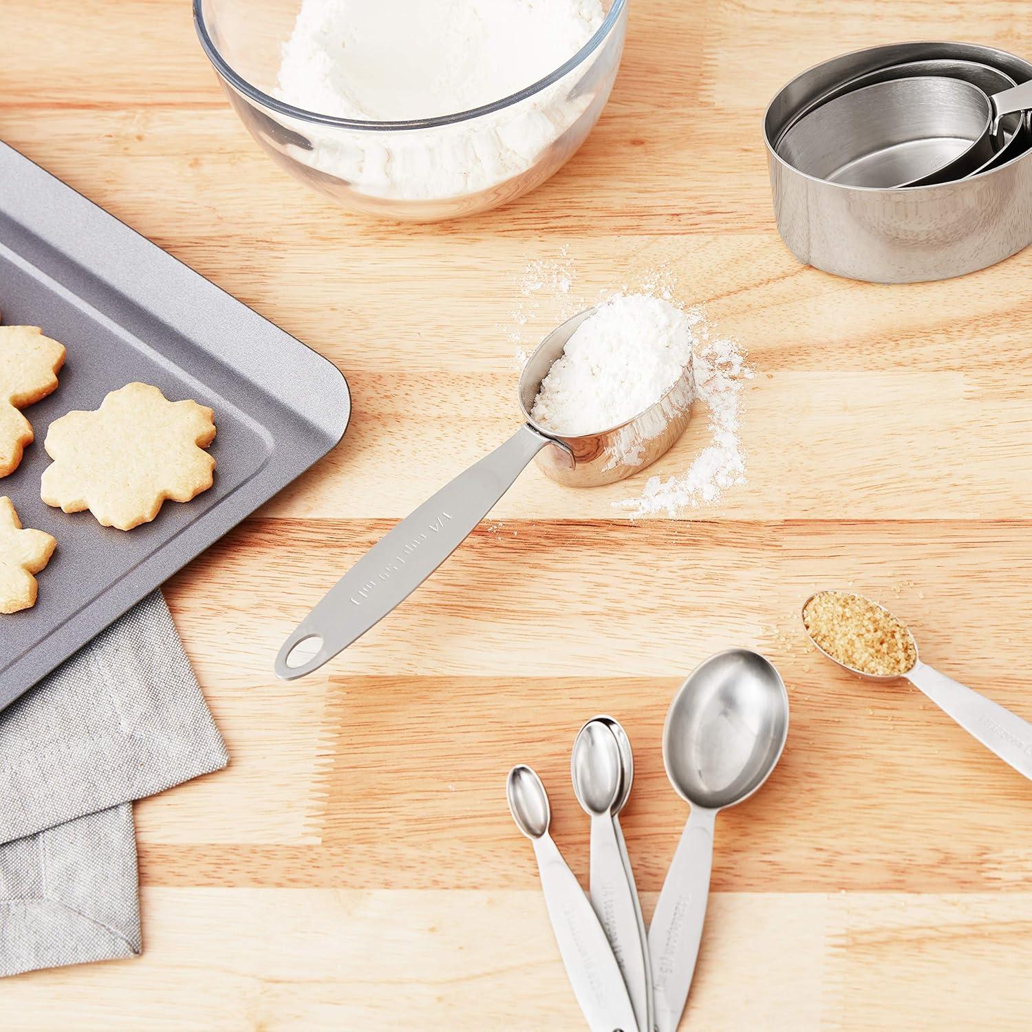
Checking: how far is the measuring spoon bowl seen at (596, 768) from my camera right now?
1) 21.9 inches
2) 32.2 inches
1
How long does the measuring spoon bowl seen at (596, 768) measure from end to end?
1) 2.5 inches
2) 1.2 inches
2
Confirm or deny: the baked cookie seen at (129, 456) is wider than 3.6 inches.
1) No
2) Yes
1
I'm curious how wide the measuring spoon bowl seen at (596, 768) is. Answer in inches.
0.7 inches
